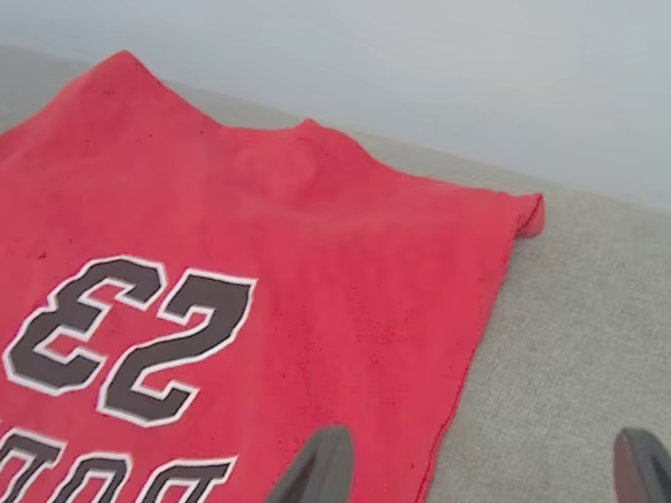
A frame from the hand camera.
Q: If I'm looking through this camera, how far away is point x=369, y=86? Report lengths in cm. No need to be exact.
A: Approximately 61 centimetres.
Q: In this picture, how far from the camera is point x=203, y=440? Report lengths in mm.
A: Approximately 289 millimetres.
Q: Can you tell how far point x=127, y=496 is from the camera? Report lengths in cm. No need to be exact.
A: Approximately 28 centimetres.
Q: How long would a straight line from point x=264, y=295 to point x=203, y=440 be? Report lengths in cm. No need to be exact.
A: Approximately 8 centimetres.
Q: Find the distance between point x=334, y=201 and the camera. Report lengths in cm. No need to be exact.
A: Approximately 39 centimetres.
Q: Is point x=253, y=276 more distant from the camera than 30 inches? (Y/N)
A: N.
